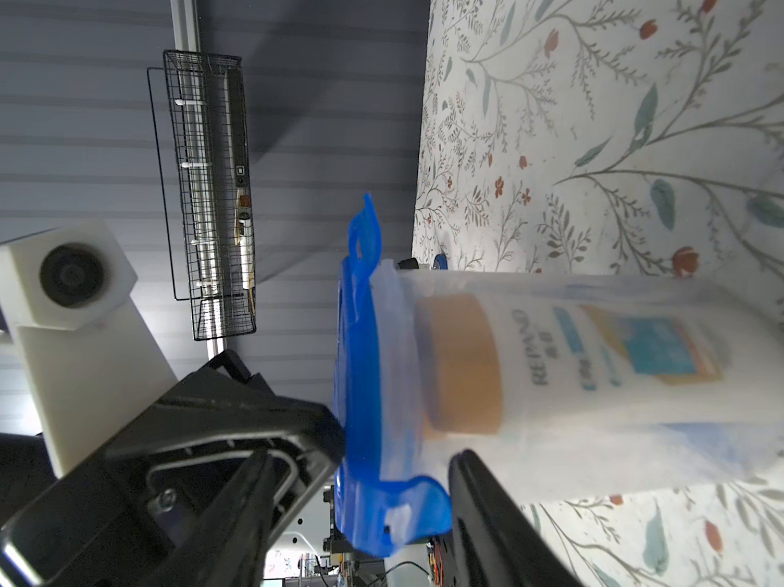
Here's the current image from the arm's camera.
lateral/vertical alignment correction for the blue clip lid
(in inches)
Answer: 0.4 in to the right and 0.1 in down
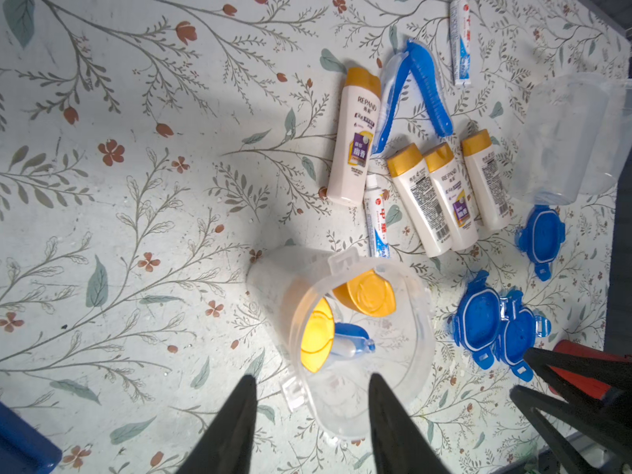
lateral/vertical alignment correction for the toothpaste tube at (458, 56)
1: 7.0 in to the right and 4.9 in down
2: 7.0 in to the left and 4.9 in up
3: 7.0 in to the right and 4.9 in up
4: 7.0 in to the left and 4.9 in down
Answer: 3
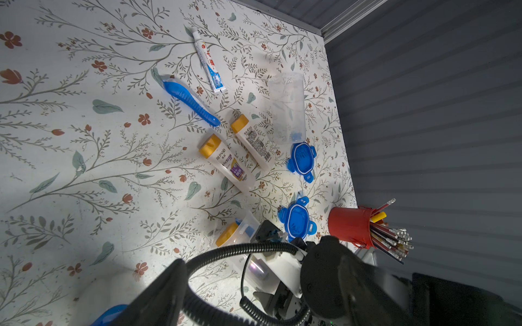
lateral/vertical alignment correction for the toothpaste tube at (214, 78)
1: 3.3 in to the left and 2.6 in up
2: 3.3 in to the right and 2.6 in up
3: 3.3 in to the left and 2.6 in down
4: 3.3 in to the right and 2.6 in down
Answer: 1
